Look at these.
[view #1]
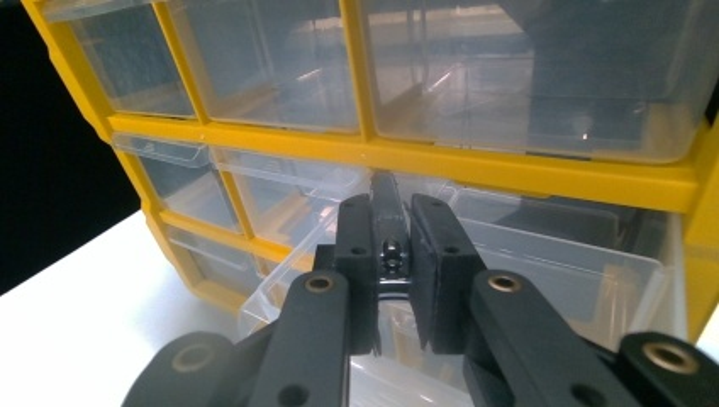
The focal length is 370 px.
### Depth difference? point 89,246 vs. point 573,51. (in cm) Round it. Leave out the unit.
42

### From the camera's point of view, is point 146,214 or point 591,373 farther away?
point 146,214

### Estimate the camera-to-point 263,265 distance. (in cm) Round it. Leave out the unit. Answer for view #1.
29

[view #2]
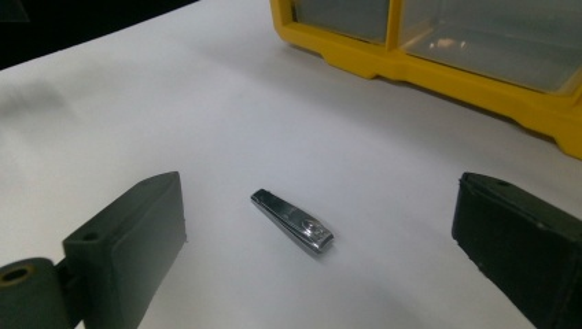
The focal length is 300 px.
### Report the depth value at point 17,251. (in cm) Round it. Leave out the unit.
18

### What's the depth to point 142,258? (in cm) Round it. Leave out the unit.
7

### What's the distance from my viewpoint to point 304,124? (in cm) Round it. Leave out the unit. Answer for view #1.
19

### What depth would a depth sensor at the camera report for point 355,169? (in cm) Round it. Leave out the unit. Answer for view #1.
18

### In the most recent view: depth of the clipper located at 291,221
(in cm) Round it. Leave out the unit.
16

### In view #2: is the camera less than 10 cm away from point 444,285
No.

